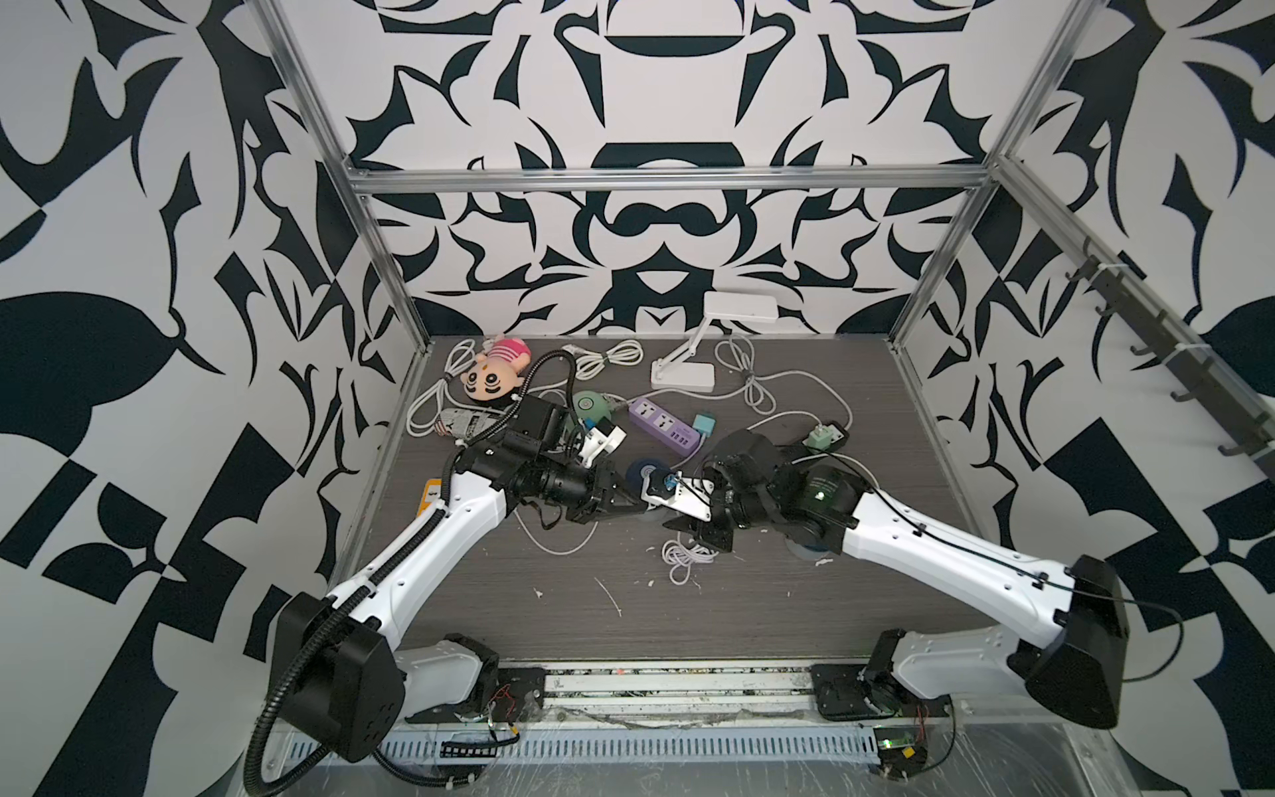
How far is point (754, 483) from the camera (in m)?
0.58
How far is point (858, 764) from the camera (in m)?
0.70
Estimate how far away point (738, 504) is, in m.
0.62
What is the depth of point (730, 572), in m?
0.88
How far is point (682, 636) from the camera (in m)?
0.81
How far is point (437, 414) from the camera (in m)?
1.06
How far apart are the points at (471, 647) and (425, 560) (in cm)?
26.8
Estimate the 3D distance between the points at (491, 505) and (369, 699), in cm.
19.1
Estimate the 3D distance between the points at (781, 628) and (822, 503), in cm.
40.0
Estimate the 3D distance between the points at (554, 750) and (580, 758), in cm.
3.9
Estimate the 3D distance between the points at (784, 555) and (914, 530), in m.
0.43
